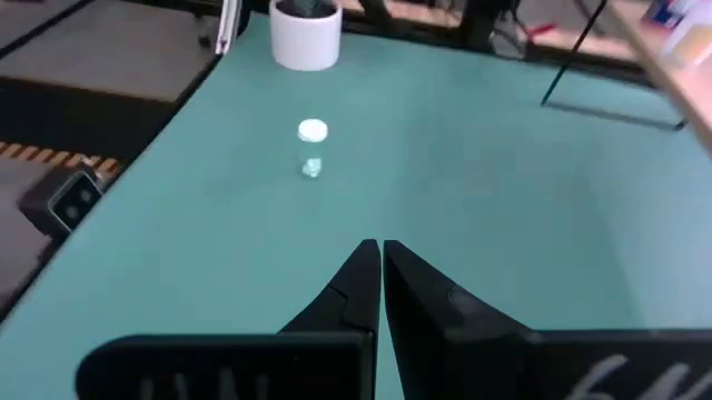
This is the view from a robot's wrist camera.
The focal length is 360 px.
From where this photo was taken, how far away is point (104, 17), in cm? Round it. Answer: Somewhere near 224 cm.
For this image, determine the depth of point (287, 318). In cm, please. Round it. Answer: 29 cm or so.
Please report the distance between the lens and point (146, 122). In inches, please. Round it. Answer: Its depth is about 66 in.
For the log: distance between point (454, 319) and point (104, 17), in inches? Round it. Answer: approx 115 in
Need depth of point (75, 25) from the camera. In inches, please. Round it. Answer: Roughly 85 in from the viewpoint.
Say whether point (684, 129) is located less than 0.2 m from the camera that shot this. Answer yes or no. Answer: no
